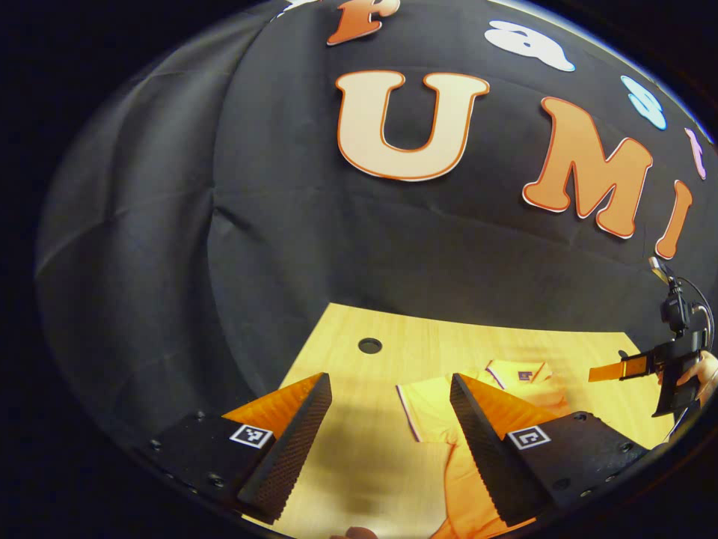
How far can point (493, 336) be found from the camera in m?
0.547

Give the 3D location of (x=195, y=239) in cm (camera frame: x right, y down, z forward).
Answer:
(-40.6, -8.6, 48.6)

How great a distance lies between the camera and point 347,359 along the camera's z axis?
0.490m

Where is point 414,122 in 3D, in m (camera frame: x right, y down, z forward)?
(0.102, -0.348, 0.399)

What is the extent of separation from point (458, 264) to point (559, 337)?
436mm

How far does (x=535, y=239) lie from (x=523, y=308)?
9.05 inches

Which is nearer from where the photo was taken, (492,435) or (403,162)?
(492,435)

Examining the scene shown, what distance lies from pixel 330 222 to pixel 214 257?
1.046 ft

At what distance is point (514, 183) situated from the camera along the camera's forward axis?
1.272ft

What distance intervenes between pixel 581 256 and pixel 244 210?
2.727 feet

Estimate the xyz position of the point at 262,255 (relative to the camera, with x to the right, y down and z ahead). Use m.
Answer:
(-0.244, -0.040, 0.571)

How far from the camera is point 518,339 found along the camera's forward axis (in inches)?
20.66

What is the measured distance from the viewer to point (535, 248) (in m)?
0.449

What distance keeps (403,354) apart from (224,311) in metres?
0.494

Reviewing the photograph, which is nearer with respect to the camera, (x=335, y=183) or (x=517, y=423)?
(x=517, y=423)

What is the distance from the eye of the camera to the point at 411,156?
0.437 m

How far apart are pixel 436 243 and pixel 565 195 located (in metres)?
0.332

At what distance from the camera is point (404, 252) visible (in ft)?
1.811

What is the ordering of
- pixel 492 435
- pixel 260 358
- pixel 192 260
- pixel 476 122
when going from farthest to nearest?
1. pixel 260 358
2. pixel 192 260
3. pixel 476 122
4. pixel 492 435

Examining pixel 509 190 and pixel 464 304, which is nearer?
pixel 509 190

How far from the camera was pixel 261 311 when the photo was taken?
62.4 centimetres

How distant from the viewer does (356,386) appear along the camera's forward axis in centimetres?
41.9

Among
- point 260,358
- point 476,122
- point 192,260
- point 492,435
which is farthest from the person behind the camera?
point 260,358
